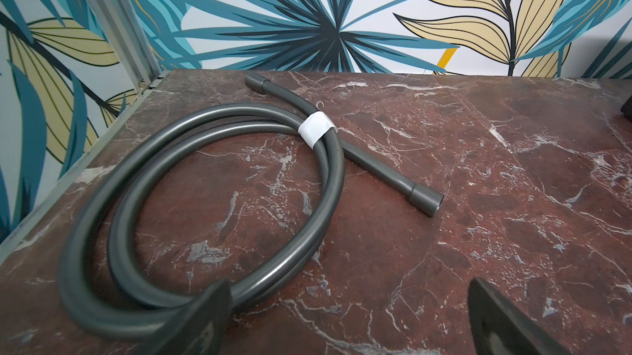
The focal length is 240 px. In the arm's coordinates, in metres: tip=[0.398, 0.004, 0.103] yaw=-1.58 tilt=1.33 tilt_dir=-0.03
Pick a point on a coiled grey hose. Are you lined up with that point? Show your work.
Coiled grey hose: at (211, 205)
Where the gripper would land if lowered vertically: (334, 349)
Error right in the image: about -0.115 m
Error up in the image: about 0.097 m
Image right, in the arm's axes = (cos(yaw), sin(yaw)) = (cos(-1.58), sin(-1.58)) = (-0.009, -1.000)
Image up, in the arm's axes = (-sin(yaw), cos(yaw)) = (1.000, -0.009)
Move = error right * image right + error up * image up = -0.115 * (-0.009, -1.000) + 0.097 * (1.000, -0.009) = (0.098, 0.114) m
Goal = tip + move = (0.398, 0.004) + (0.098, 0.114) = (0.496, 0.118) m
Length of the move = sqrt(0.098^2 + 0.114^2) = 0.150 m
Lined up (within 0.02 m)? 0.150 >= 0.02, so no
